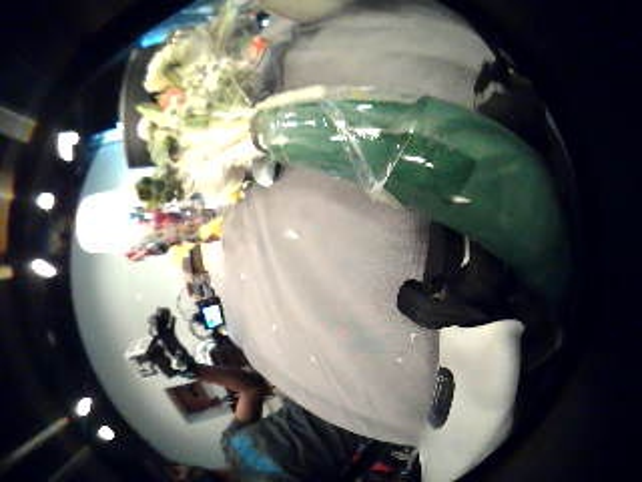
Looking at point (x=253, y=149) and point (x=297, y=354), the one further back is point (x=297, y=354).
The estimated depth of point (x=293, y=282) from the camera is 13.2 cm.
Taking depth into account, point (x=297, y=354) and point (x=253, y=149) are 17.8 cm apart.
